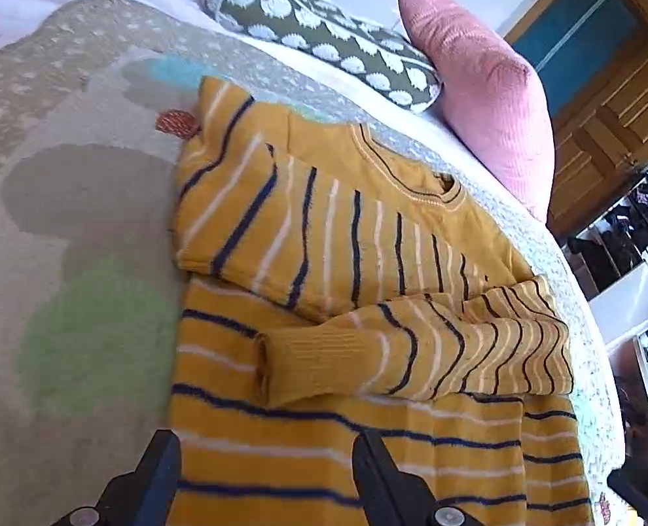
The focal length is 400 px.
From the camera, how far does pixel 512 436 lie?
0.813 ft

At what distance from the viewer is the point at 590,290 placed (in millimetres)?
1949

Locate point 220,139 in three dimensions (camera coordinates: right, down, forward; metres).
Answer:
(-0.064, -0.081, 0.246)

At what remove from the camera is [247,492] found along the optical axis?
0.139 m

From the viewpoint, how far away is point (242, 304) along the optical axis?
204 mm

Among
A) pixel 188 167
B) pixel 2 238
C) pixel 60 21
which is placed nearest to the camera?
pixel 2 238

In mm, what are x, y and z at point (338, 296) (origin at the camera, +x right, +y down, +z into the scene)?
(9, 20, 241)

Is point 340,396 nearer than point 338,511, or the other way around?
point 338,511

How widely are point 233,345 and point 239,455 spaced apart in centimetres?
5.5

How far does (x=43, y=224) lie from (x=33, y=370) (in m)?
0.084

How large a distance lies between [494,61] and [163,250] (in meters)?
0.517

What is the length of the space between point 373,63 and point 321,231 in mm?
436

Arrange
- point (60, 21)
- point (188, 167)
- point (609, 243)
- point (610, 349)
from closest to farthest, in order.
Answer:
1. point (188, 167)
2. point (60, 21)
3. point (610, 349)
4. point (609, 243)

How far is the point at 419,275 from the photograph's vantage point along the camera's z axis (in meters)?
0.313

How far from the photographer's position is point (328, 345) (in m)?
0.191

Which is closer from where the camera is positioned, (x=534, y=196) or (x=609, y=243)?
(x=534, y=196)

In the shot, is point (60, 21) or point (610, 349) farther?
point (610, 349)

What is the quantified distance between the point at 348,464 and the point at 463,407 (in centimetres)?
11.2

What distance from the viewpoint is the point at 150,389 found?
15.7 cm

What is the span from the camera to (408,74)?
60.7 cm

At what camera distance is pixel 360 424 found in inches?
7.80

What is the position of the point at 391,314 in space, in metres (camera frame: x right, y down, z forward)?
(0.037, 0.027, 0.220)

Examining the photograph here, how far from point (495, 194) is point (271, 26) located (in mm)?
442
